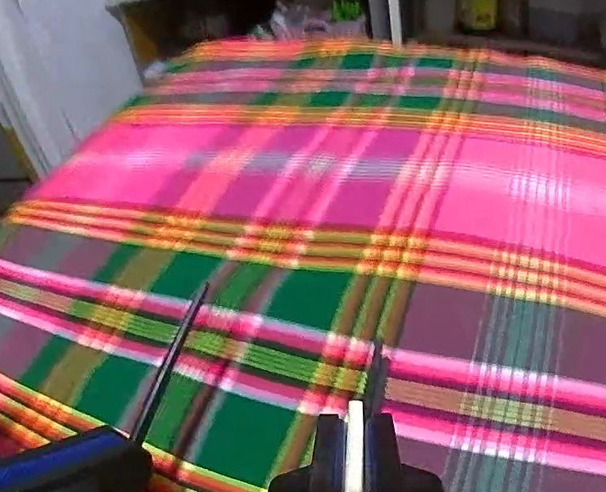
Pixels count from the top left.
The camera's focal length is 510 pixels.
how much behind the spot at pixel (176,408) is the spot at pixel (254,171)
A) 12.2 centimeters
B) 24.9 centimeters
A
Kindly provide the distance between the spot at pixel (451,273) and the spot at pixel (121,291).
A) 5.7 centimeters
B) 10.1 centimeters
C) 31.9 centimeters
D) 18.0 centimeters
D
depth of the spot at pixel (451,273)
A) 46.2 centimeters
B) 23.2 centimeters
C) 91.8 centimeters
B
